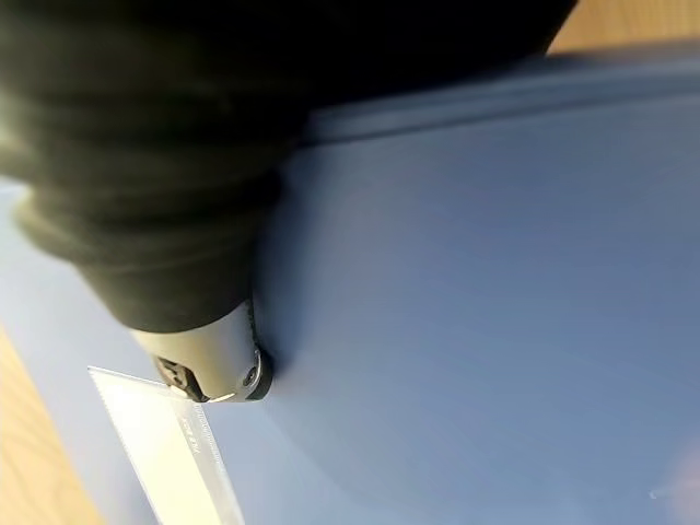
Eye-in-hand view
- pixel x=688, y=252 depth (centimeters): 6.6
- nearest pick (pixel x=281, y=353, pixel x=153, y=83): pixel x=153, y=83
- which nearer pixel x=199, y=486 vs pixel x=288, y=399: pixel x=288, y=399
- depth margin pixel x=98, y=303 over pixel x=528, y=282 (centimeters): 5.1
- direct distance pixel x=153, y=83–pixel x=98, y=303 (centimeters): 10.3
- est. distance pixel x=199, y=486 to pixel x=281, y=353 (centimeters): 12.5
